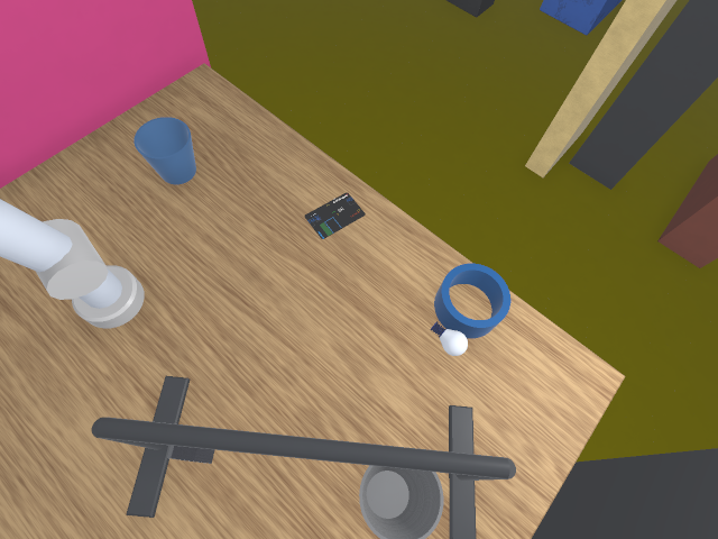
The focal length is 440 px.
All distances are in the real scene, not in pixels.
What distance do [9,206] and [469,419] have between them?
22.13 inches

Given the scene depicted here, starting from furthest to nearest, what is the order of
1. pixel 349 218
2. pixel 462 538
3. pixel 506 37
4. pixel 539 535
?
pixel 506 37 → pixel 539 535 → pixel 349 218 → pixel 462 538

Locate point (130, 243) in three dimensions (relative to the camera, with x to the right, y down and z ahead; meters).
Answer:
(-0.348, -0.040, 0.667)

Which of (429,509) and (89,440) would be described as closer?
(429,509)

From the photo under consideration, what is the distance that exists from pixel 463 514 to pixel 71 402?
1.675 ft

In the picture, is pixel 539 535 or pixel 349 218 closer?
pixel 349 218

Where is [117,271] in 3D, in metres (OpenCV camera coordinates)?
(-0.336, 0.002, 0.608)

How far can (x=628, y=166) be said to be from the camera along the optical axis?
1837 millimetres

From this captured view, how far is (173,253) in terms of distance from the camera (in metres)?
0.664

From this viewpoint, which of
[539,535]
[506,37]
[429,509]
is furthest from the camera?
[506,37]

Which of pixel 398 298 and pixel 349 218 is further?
pixel 349 218

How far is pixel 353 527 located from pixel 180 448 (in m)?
0.238

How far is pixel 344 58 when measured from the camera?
2247 mm

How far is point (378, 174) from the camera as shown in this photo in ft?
6.337

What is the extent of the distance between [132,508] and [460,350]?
1.444 feet

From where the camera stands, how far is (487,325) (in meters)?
0.591

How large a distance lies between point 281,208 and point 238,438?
0.403 metres

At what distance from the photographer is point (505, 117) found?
2.132 m

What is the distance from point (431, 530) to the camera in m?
0.401

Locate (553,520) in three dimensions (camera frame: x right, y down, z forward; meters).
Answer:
(0.384, 0.494, 0.863)

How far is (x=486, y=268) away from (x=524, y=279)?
1.213m

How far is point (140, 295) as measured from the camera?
615mm

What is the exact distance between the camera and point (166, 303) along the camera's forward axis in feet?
2.061
